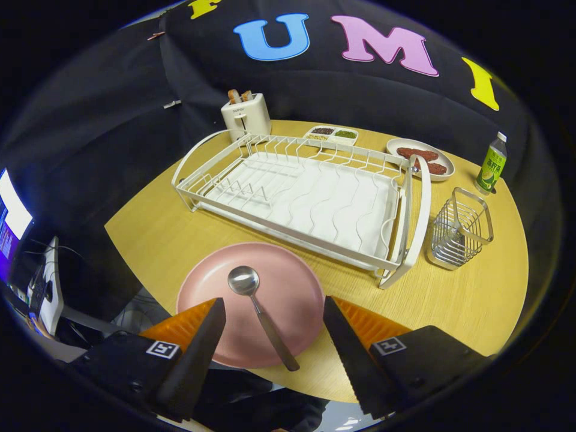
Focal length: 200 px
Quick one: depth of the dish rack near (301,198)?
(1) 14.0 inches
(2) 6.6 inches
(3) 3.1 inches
(1) 14.0 inches
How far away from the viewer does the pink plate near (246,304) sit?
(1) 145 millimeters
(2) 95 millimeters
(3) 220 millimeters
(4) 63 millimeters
(3) 220 millimeters
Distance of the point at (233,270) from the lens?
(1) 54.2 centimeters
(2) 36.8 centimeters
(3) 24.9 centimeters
(3) 24.9 centimeters
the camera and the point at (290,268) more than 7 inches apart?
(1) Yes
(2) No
(1) Yes
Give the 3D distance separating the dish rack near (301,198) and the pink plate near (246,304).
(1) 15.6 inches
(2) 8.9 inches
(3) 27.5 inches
(2) 8.9 inches
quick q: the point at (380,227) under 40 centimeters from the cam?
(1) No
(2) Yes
(2) Yes
